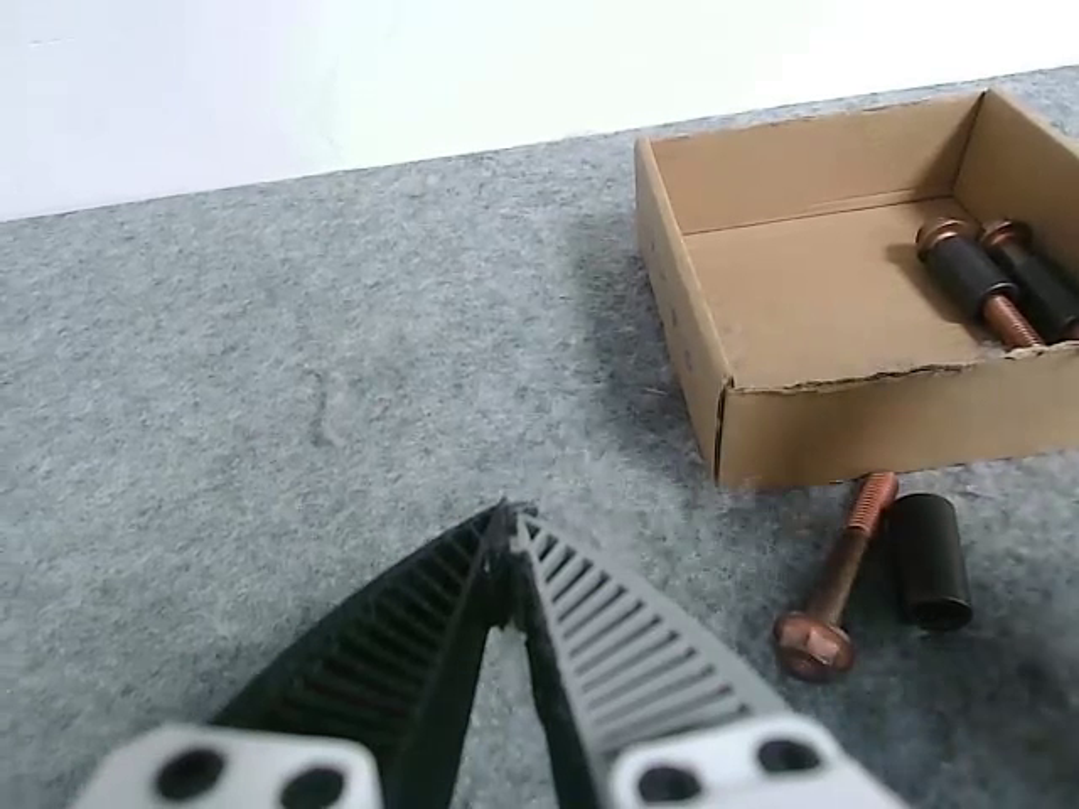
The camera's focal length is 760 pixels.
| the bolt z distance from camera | 0.208 meters. |
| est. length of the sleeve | 0.038 meters. |
